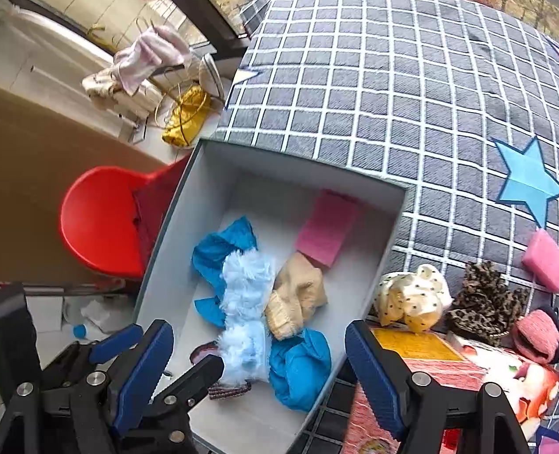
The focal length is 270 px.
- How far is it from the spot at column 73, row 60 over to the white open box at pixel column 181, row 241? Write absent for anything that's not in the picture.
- 44.7 inches
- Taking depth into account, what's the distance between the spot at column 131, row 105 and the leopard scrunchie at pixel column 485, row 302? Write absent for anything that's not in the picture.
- 58.5 inches
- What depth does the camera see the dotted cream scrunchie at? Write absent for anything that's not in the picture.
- 7.8 inches
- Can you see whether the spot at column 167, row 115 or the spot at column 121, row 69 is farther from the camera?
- the spot at column 167, row 115
